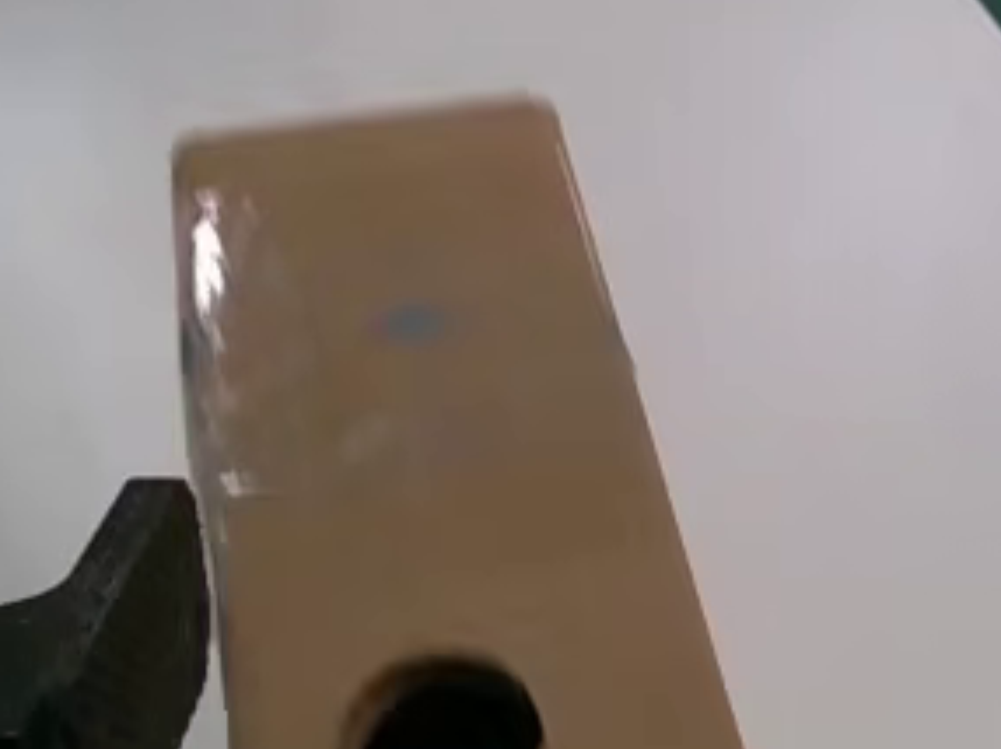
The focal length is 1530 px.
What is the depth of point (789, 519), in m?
0.46
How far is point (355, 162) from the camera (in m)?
0.20
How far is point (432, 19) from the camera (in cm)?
56.8
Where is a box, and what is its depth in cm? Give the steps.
Position in the image: (453, 498)
Opposite edges: (228, 723), (694, 585)
Apparent size = √((694 − 228)² + (723 − 585)²) = 486 px
True size ≈ 5.1 cm
Distance from the camera = focal length × true size / apparent size = 1530 × 5.1 / 486 = 16.1 cm
